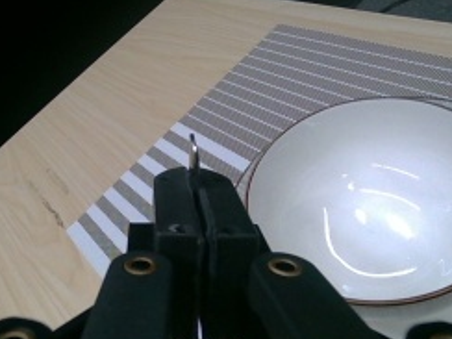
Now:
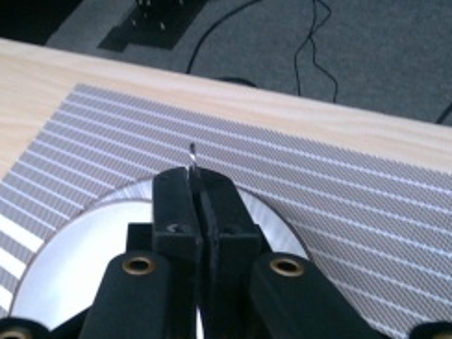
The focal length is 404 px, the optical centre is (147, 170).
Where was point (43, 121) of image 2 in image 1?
[240, 56]
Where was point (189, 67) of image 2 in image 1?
hidden
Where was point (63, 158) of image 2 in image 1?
[262, 88]
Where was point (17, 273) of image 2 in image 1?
hidden
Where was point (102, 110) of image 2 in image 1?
[306, 48]
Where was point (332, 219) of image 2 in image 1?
out of view
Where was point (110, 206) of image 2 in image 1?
[359, 102]
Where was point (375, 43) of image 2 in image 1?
out of view
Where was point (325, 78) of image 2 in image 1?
out of view
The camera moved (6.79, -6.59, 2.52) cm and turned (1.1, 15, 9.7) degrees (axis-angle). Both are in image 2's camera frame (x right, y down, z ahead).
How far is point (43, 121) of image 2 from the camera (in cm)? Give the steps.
In image 1: (240, 56)
Lens distortion: small
Without the rotation = (240, 56) rotated by (-1.1, -15, -9.7) degrees = (114, 62)
Shift in x = 114 − 43 = 71 px
Pixels from centre = 114 − 147 = -33 px
Depth = (focal length × move right − pixels from centre × move ahead) ÷ shift = (404 × 6.79 − (-33) × 2.52) ÷ 71 = (2743.16 − (-83.16)) ÷ 71 = 2826.32 ÷ 71 = 39.8 cm
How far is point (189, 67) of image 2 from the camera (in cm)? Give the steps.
In image 1: hidden, so can't triangulate
Depth ≈ 134.9 cm
